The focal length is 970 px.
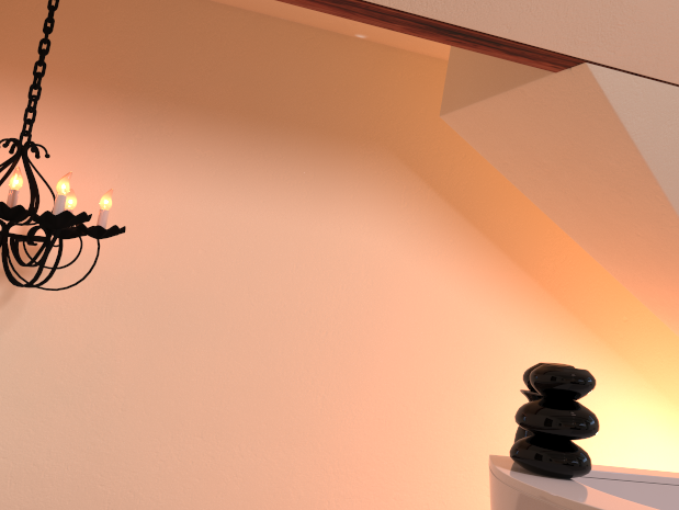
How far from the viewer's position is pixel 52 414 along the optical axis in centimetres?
310

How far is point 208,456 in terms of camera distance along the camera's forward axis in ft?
10.7

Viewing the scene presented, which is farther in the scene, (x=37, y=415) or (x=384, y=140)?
(x=384, y=140)

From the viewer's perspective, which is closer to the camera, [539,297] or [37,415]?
[37,415]

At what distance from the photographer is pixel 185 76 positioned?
328cm

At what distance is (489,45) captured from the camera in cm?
221

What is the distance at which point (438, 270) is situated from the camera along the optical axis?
3551 mm

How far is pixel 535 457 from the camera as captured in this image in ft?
5.71

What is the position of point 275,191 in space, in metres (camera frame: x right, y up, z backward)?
(-0.22, 0.22, -3.36)

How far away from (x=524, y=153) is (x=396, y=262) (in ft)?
2.74

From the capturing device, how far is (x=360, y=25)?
3.37 meters

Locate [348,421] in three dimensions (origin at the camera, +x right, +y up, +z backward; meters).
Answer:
(0.03, -0.59, -3.43)

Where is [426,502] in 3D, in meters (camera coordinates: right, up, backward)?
(0.32, -0.90, -3.53)

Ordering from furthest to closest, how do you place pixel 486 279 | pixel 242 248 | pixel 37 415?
pixel 486 279 > pixel 242 248 > pixel 37 415

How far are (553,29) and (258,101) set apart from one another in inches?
56.5

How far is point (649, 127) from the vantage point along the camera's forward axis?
236cm

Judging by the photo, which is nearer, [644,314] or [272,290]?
[272,290]

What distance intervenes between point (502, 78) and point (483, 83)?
0.12 meters

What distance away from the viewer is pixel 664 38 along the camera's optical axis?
85.7 inches

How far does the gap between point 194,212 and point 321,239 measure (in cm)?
45

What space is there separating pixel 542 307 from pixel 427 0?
1886 millimetres

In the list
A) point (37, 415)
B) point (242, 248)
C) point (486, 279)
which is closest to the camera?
point (37, 415)

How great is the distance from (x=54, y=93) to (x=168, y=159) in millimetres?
411
